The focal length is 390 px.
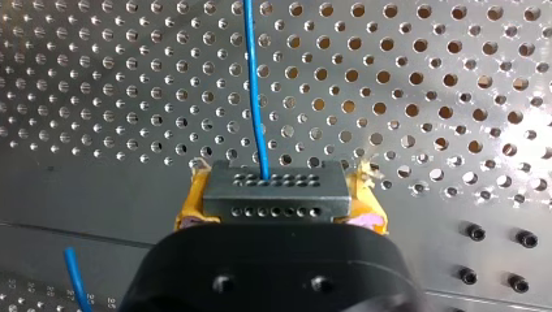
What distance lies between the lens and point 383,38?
246mm

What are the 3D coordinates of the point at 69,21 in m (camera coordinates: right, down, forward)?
(-0.154, -0.105, 0.295)

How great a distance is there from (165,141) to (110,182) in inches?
2.38

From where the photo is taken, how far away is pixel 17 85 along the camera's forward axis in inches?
12.35

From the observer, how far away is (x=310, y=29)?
0.258 meters

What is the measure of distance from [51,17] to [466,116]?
305 mm

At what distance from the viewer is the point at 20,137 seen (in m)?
0.321

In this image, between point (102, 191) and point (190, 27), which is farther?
point (102, 191)

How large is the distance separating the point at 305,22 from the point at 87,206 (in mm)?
222

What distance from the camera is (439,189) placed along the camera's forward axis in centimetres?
25.3

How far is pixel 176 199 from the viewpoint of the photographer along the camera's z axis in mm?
297

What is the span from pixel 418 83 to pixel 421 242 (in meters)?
0.104

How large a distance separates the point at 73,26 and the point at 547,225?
354 millimetres

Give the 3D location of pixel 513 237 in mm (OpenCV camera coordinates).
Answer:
(151, 49, 247)

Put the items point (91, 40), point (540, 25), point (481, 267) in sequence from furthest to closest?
point (91, 40), point (481, 267), point (540, 25)

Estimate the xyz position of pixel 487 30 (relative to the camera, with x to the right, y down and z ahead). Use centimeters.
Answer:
(12.7, -7.7, 23.3)

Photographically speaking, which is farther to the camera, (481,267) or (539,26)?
(481,267)

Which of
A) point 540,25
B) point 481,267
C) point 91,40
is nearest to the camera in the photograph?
point 540,25

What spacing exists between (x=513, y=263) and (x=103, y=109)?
306 mm

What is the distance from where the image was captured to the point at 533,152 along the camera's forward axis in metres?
0.237

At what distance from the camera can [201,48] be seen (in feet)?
0.899

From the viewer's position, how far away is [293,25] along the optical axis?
10.12 inches
